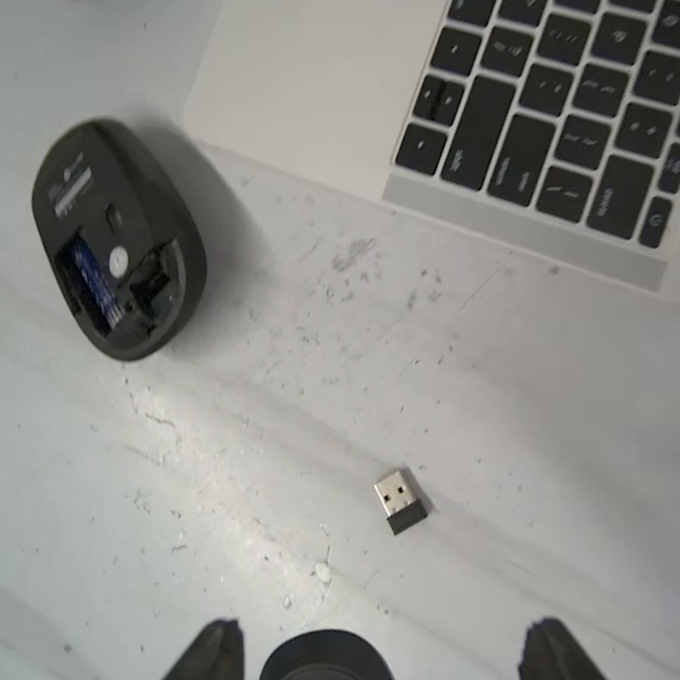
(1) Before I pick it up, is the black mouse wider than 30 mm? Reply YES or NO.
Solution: YES.
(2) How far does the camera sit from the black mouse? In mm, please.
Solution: Somewhere near 214 mm.
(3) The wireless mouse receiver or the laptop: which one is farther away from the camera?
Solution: The laptop, it's more distant.
